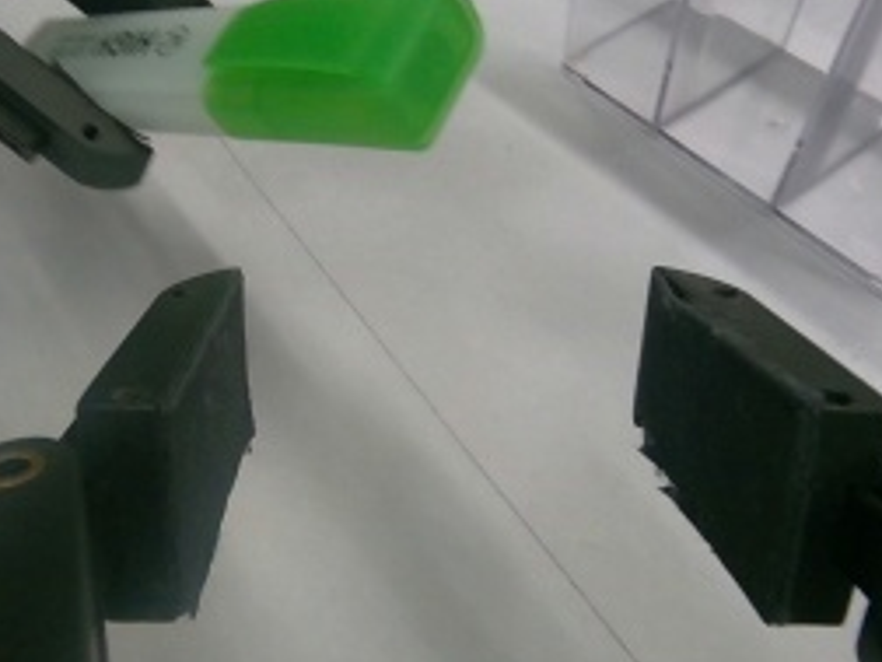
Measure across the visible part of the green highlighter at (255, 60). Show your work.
True size ≈ 2.1 cm
Edges: (255, 5), (255, 138)
Size in the image = 138 - 5 = 133 px
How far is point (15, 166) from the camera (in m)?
0.251
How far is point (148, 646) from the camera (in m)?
0.157
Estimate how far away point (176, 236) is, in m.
0.225
